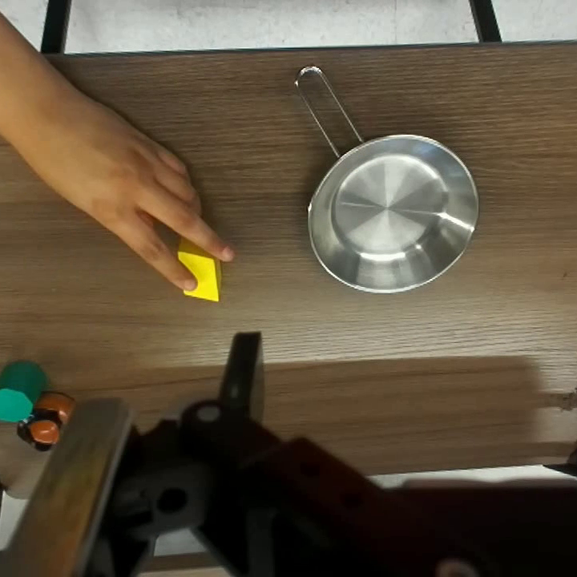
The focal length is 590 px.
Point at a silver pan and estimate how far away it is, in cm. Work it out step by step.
Pixel: (390, 211)
Endpoints: (319, 264), (398, 134)
Size in pixels = sqrt((398 - 319)^2 + (264 - 134)^2) = 152 px
Physical size: about 11.9 cm
Depth = focal length * physical size / size in pixels = 590 * 11.9 / 152 = 46.2 cm
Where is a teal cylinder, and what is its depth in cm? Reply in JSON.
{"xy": [18, 390], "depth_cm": 50.2}
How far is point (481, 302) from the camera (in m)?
0.530
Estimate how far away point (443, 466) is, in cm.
62.5
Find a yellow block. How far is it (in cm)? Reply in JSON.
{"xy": [205, 276], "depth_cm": 45.9}
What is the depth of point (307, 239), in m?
0.491
